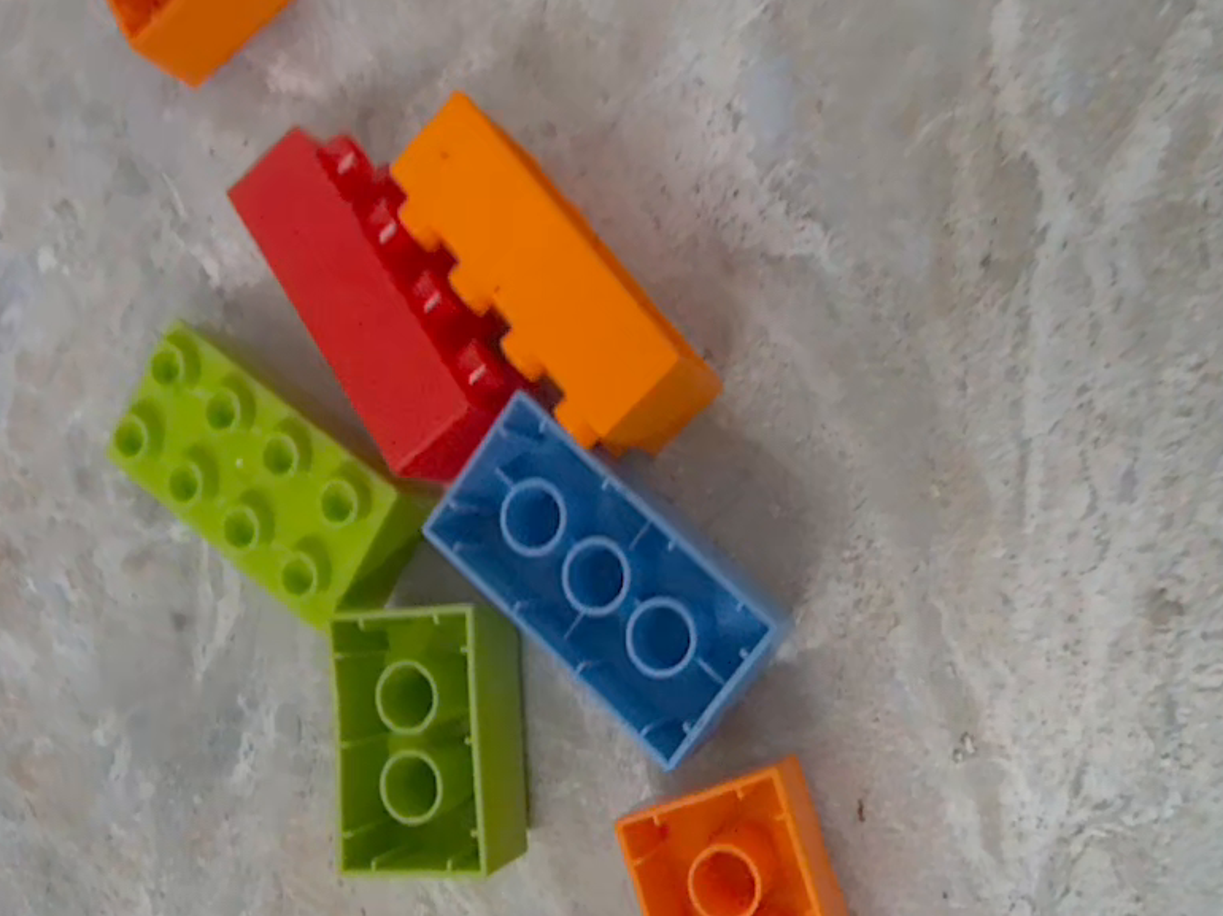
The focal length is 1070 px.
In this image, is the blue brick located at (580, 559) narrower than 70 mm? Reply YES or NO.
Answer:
YES
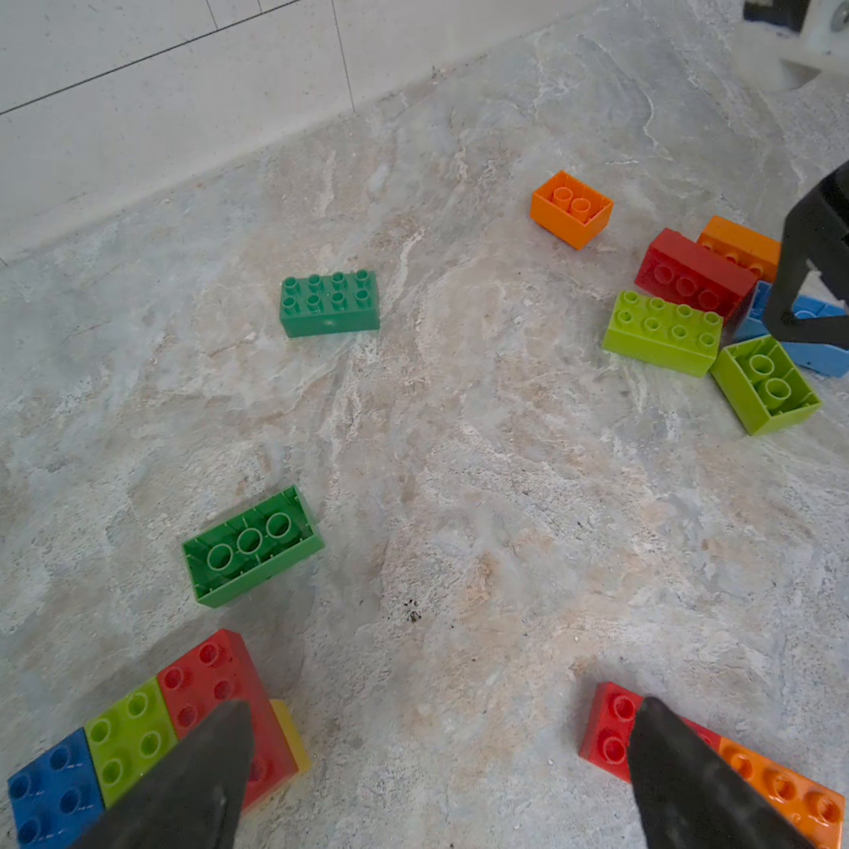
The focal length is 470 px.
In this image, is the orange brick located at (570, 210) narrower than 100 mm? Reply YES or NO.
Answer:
YES
